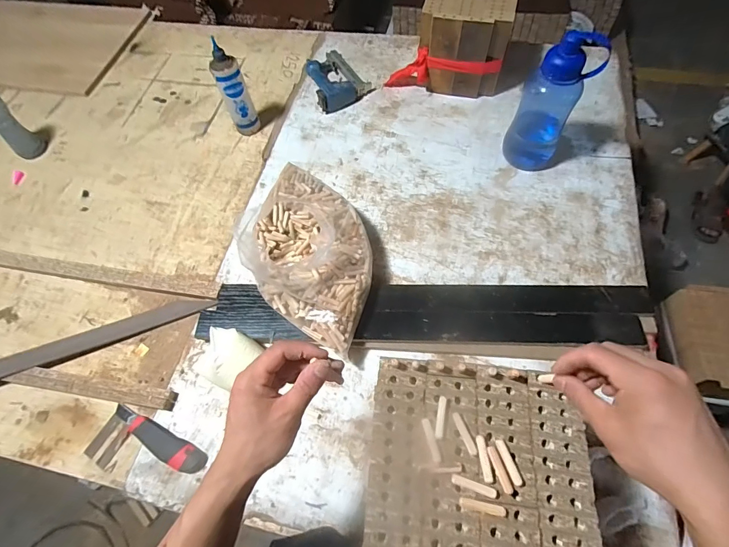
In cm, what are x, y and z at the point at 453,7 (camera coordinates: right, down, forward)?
(19.0, -56.6, 79.5)

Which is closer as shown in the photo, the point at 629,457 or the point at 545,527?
the point at 629,457

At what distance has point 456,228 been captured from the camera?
2.533 ft

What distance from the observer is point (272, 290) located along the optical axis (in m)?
0.636

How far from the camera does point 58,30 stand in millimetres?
1149

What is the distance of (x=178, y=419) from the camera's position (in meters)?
0.632

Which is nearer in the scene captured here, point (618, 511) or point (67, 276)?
point (618, 511)

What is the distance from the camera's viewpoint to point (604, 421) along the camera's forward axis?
303 mm

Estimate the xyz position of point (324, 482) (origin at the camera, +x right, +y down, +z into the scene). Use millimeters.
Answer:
(-62, 323, 577)

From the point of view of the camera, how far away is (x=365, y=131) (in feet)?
2.977

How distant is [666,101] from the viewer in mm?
1909

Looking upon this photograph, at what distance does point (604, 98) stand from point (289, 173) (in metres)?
0.749

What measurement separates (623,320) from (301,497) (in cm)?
59.9

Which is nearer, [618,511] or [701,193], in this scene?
[618,511]

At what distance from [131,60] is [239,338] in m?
0.942

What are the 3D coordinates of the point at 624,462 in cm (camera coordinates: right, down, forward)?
(20.0, 14.6, 28.9)

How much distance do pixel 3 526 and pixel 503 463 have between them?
1.748 metres

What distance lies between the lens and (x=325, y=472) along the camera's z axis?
58.4cm

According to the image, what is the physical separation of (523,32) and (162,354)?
1.972 meters

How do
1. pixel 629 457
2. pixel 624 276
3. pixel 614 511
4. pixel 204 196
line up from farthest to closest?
pixel 204 196 > pixel 624 276 > pixel 614 511 > pixel 629 457

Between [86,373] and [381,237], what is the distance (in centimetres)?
60.3

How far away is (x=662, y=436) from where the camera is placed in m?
0.264

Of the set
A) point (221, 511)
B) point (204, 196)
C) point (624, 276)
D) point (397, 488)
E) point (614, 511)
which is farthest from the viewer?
point (204, 196)
